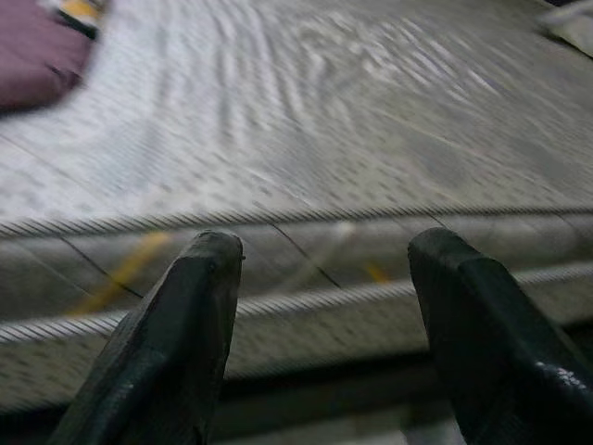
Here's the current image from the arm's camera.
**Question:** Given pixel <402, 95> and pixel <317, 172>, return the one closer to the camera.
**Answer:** It's pixel <317, 172>.

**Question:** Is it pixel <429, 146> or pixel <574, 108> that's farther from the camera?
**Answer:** Pixel <574, 108> is deeper.

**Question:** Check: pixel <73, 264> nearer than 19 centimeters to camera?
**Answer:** No

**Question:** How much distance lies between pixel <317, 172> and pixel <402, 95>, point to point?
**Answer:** I'd say 22.8 centimeters.

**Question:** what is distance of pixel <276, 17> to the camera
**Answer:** About 64.1 centimeters from the camera.

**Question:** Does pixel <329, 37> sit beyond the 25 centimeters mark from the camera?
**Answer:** Yes

